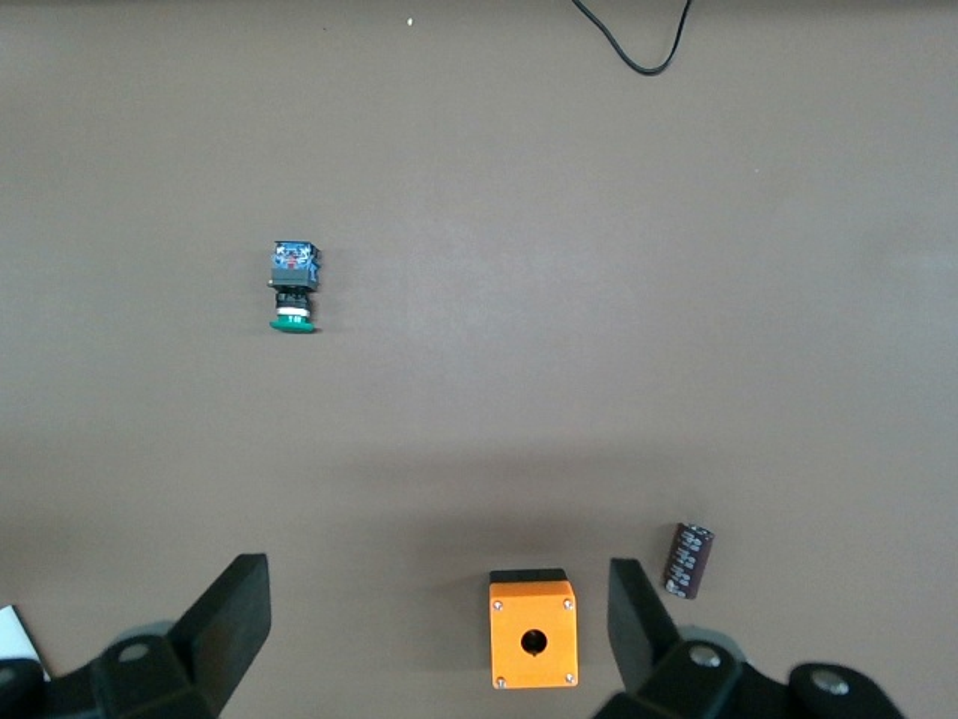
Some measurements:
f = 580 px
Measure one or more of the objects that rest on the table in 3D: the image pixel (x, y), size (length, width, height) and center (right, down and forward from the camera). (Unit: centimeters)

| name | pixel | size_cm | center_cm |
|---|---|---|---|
| orange box | [532, 613] | [8.3, 7.1, 6.1] | [4.6, 23.5, 51.4] |

